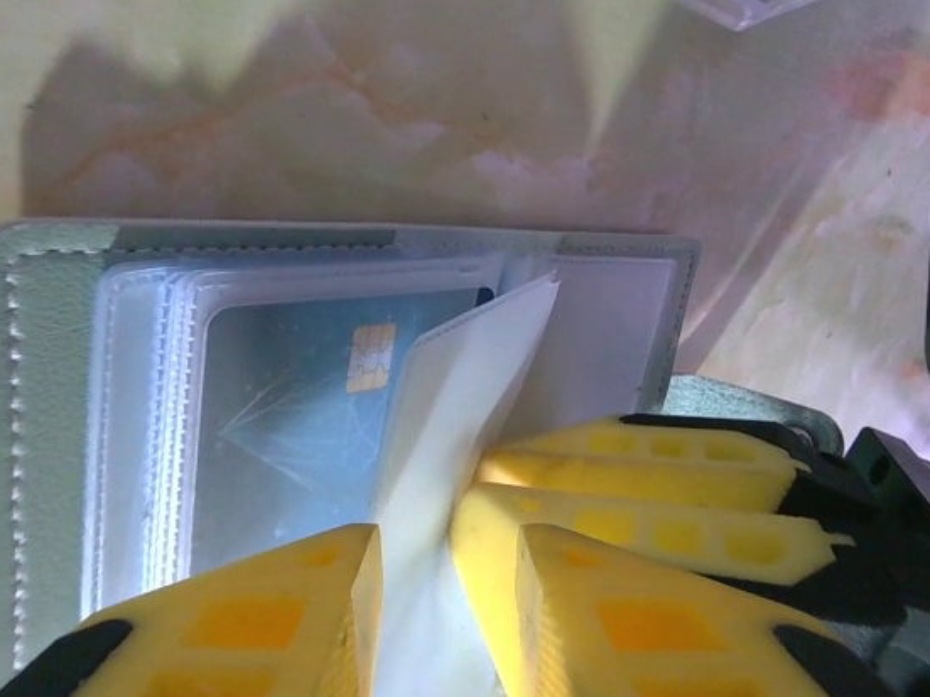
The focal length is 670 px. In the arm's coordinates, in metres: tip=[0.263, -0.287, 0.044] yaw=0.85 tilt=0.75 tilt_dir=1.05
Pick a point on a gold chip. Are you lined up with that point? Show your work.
Gold chip: pixel (372, 358)
Going straight down, the gripper lands at: (397, 478)
Offset right in the picture: about 0.000 m
Offset up in the picture: about 0.018 m
Picture right, in the arm's axes = (cos(yaw), sin(yaw)) = (cos(0.85), sin(0.85)) = (0.660, 0.751)
Picture up, in the arm's axes = (-sin(yaw), cos(yaw)) = (-0.751, 0.660)
Move = offset right * picture right + offset up * picture up = 0.000 * (0.660, 0.751) + 0.018 * (-0.751, 0.660) = (-0.014, 0.012) m
New position = tip + move = (0.263, -0.287) + (-0.014, 0.012) = (0.249, -0.275) m
Length of the move = sqrt((-0.014)^2 + 0.012^2) = 0.018 m
Lined up (within 0.02 m)? 0.018 < 0.02, so yes
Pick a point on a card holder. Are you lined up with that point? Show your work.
Card holder: pixel (44, 412)
Going straight down, the gripper lands at: (397, 478)
Offset right in the picture: about -0.042 m
Offset up in the picture: about 0.023 m
Picture right, in the arm's axes = (cos(yaw), sin(yaw)) = (cos(0.85), sin(0.85)) = (0.660, 0.751)
Picture up, in the arm's axes = (-sin(yaw), cos(yaw)) = (-0.751, 0.660)
Move = offset right * picture right + offset up * picture up = -0.042 * (0.660, 0.751) + 0.023 * (-0.751, 0.660) = (-0.045, -0.016) m
New position = tip + move = (0.263, -0.287) + (-0.045, -0.016) = (0.218, -0.303) m
Length of the move = sqrt((-0.045)^2 + (-0.016)^2) = 0.048 m
Lined up (within 0.02 m)? 0.048 >= 0.02, so no
